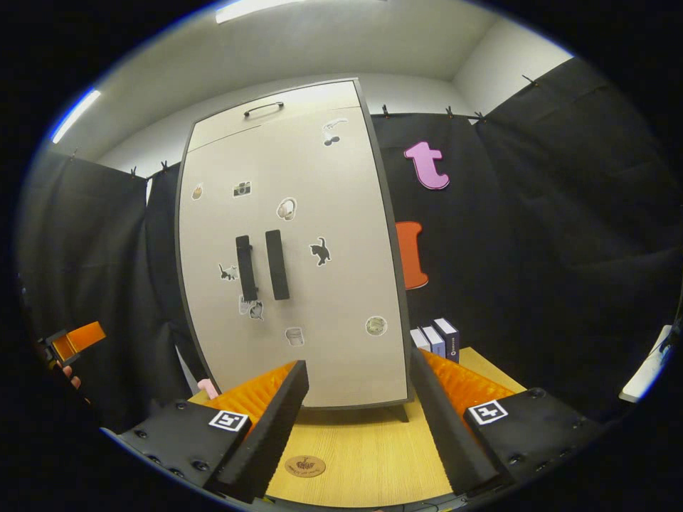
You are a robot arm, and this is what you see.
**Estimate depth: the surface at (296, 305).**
~48.7 centimetres.

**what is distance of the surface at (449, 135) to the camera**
~103.3 centimetres.

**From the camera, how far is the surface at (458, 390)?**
~8.4 centimetres.

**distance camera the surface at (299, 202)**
~49.5 centimetres.

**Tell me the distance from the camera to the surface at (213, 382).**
~49.5 centimetres.

